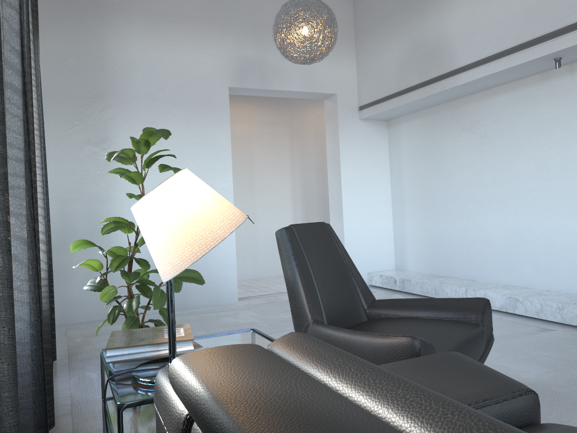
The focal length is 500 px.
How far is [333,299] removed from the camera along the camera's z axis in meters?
2.24

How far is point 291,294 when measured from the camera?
2.15m

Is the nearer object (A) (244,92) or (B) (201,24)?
(B) (201,24)

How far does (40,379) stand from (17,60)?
2.19 feet

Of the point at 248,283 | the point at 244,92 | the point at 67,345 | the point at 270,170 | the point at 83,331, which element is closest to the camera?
the point at 67,345

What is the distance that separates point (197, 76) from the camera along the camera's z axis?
493 cm

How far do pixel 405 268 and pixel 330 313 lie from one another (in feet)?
11.9

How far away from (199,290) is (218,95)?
1.94 m

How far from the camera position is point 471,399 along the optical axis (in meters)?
1.20

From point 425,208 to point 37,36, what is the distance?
12.8 ft

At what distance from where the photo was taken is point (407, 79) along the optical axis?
4.89 metres

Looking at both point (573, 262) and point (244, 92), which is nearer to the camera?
point (573, 262)

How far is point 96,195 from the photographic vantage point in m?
4.49

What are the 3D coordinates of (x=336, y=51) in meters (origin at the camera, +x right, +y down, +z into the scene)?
(0.54, -1.63, 5.61)

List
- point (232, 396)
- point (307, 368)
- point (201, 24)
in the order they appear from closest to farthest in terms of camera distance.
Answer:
point (232, 396) → point (307, 368) → point (201, 24)

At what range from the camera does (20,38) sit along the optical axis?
1029 millimetres

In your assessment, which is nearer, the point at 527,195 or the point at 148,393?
the point at 148,393

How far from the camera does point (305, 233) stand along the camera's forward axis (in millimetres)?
2306

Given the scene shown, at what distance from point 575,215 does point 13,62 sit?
3.88m

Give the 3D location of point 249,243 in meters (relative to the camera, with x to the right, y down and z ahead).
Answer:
(-0.53, 0.63, 6.76)

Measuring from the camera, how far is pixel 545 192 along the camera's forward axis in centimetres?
398

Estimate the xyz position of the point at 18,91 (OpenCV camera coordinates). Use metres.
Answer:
(-0.55, -0.21, 1.01)

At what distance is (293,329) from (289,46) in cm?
210
